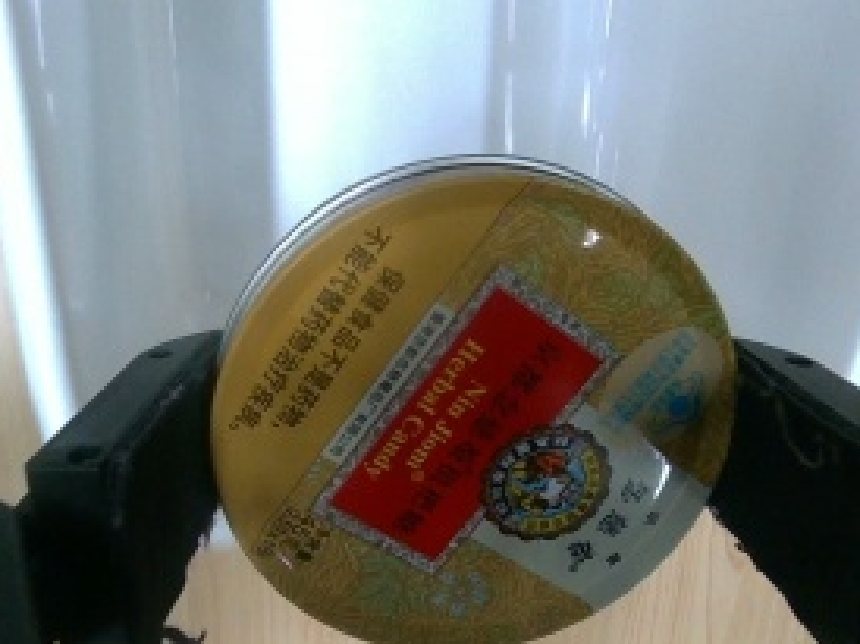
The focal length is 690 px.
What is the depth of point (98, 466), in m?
0.065
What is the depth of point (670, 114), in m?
0.260
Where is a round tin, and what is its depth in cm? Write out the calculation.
Pixel: (475, 397)
Endpoints: (215, 403), (732, 403)
Apparent size = 732 - 215 = 517 px
Physical size: about 6.7 cm
Distance from the camera = focal length * physical size / apparent size = 690 * 6.7 / 517 = 8.9 cm
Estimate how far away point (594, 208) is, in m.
0.078
